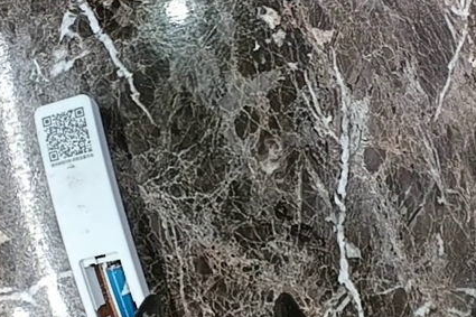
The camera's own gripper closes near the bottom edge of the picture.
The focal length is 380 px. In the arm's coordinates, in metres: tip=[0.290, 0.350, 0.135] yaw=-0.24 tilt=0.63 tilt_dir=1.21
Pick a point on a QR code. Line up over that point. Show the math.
QR code: pixel (68, 143)
Spot straight below the gripper: (201, 243)
Offset right in the image ~ -0.073 m
Offset up in the image ~ 0.055 m
Image right, in the arm's axes = (cos(yaw), sin(yaw)) = (cos(-0.24), sin(-0.24)) = (0.971, -0.238)
Image up, in the arm's axes = (-sin(yaw), cos(yaw)) = (0.238, 0.971)
Move = offset right * image right + offset up * image up = -0.073 * (0.971, -0.238) + 0.055 * (0.238, 0.971) = (-0.058, 0.071) m
Goal = tip + move = (0.290, 0.350) + (-0.058, 0.071) = (0.232, 0.421) m
Distance to move = sqrt((-0.058)**2 + 0.071**2) = 0.092 m
Lined up to begin with (within 0.02 m)? 0.092 >= 0.02, so no
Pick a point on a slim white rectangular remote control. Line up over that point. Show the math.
Slim white rectangular remote control: pixel (94, 226)
Spot straight below the gripper: (201, 243)
Offset right in the image ~ -0.057 m
Offset up in the image ~ 0.011 m
Image right, in the arm's axes = (cos(yaw), sin(yaw)) = (cos(-0.24), sin(-0.24)) = (0.971, -0.238)
Image up, in the arm's axes = (-sin(yaw), cos(yaw)) = (0.238, 0.971)
Move = offset right * image right + offset up * image up = -0.057 * (0.971, -0.238) + 0.011 * (0.238, 0.971) = (-0.053, 0.024) m
Goal = tip + move = (0.290, 0.350) + (-0.053, 0.024) = (0.237, 0.374) m
Distance to move = sqrt((-0.053)**2 + 0.024**2) = 0.058 m
Lined up to begin with (within 0.02 m)? 0.058 >= 0.02, so no
